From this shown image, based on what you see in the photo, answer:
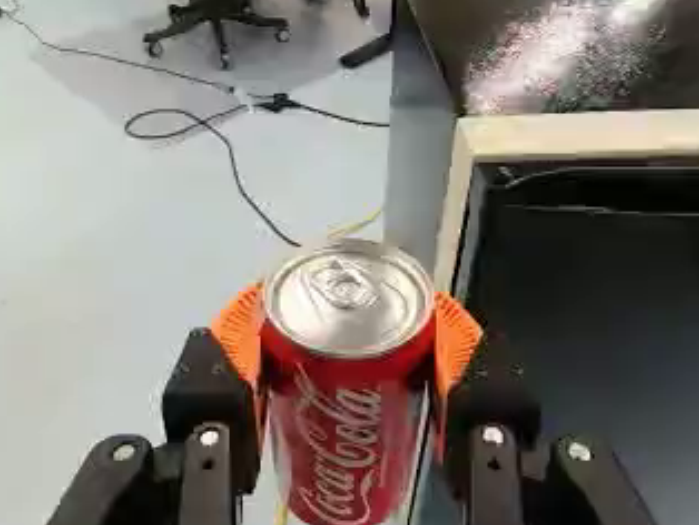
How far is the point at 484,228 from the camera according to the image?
1.211 feet

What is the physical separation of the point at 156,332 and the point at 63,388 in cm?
21.3

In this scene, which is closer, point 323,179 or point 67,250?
point 67,250

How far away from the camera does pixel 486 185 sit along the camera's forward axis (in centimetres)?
35.6

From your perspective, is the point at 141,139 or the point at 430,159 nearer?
the point at 430,159

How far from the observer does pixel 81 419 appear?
3.526 ft

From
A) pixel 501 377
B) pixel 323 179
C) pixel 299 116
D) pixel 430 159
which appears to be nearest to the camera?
pixel 501 377

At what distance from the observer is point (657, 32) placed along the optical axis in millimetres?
506

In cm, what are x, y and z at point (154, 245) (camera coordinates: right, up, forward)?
(-52.4, 4.6, 142.9)

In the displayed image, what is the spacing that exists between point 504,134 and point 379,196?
122.1 cm

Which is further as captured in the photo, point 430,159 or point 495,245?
point 430,159

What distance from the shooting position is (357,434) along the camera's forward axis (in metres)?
0.178

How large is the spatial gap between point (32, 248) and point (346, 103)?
1167 mm

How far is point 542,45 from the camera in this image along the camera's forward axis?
48.6 cm

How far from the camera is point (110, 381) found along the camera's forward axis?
3.728 feet

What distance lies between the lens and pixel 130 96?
2.015 metres

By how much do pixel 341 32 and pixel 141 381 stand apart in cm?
196.0

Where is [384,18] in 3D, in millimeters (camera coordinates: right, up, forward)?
(175, 1237, 2618)

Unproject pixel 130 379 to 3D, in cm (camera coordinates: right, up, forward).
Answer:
(-46.3, -24.6, 114.1)

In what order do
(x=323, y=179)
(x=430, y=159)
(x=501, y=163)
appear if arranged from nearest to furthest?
(x=501, y=163), (x=430, y=159), (x=323, y=179)

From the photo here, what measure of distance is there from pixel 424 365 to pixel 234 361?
0.194ft

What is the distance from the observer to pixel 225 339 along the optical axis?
0.538ft

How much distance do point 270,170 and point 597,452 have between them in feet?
5.310
